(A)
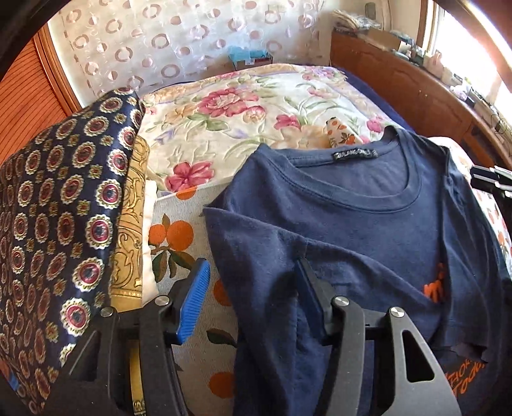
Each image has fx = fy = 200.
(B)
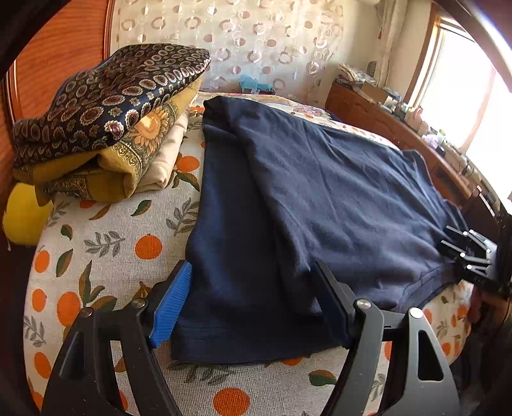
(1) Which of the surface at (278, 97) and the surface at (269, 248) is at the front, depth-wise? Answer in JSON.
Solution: {"answer": "surface at (269, 248)"}
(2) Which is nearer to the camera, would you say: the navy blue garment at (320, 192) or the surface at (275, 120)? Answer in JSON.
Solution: {"answer": "navy blue garment at (320, 192)"}
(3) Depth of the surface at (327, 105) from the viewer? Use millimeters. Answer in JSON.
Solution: {"answer_mm": 1946}
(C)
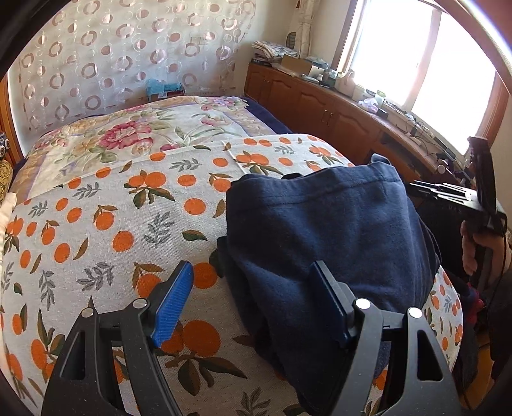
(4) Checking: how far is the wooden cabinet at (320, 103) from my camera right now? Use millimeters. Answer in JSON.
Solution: {"answer_mm": 1238}
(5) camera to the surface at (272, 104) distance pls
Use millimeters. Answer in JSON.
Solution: {"answer_mm": 1623}
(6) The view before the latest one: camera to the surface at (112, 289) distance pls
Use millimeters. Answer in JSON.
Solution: {"answer_mm": 99}
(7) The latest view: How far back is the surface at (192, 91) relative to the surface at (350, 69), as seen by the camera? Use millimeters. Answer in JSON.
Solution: {"answer_mm": 456}
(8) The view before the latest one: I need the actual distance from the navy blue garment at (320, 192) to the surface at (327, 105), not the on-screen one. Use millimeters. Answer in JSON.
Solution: {"answer_mm": 2327}
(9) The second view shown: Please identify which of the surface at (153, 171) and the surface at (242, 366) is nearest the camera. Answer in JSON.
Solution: {"answer": "surface at (242, 366)"}
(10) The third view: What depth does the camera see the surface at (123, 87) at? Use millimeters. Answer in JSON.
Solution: {"answer_mm": 1207}
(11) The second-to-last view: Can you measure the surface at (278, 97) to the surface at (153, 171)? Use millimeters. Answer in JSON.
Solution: {"answer_mm": 1466}
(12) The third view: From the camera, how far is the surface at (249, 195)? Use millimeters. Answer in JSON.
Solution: {"answer_mm": 134}
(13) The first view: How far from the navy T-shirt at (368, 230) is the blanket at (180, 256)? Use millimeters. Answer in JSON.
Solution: {"answer_mm": 148}
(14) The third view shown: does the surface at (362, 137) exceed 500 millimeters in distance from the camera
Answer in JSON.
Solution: {"answer": true}
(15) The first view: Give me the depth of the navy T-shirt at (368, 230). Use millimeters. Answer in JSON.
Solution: {"answer_mm": 137}
